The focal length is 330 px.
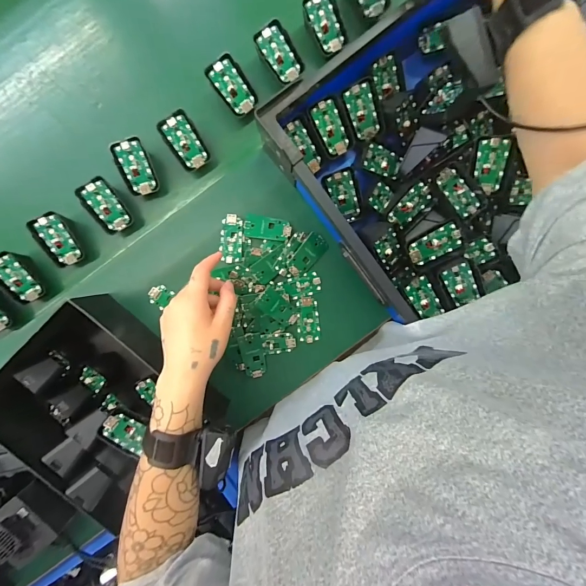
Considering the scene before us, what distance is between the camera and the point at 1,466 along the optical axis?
0.44 meters

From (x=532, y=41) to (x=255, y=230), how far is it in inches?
13.18

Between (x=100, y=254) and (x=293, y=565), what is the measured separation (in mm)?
438

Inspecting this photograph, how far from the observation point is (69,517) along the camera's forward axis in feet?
1.45

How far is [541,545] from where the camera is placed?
158 millimetres

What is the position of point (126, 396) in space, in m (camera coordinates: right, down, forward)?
(-0.216, 0.135, 0.422)

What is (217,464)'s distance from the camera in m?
0.34

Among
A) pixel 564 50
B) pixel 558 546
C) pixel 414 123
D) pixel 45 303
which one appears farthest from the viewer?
pixel 45 303

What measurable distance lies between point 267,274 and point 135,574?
35.0cm

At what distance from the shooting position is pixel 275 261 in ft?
1.45

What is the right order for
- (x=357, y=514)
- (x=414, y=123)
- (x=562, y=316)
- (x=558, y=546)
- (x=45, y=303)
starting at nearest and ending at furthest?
(x=558, y=546), (x=357, y=514), (x=562, y=316), (x=414, y=123), (x=45, y=303)

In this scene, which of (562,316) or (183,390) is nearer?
(562,316)

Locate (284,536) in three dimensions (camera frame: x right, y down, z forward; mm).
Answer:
(-6, 177, 237)

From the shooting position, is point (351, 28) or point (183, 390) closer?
point (183, 390)

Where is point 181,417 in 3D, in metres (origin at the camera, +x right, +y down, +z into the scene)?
(-0.116, 0.129, 0.339)

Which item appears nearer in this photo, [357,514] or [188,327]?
[357,514]

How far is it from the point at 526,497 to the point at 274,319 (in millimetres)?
320

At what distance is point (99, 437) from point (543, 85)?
583 mm

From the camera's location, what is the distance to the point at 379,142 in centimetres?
41.3

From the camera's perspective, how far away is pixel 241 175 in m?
0.46

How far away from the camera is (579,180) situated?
0.26m

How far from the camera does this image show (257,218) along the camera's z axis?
0.44m

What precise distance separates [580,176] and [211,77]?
41.2 cm
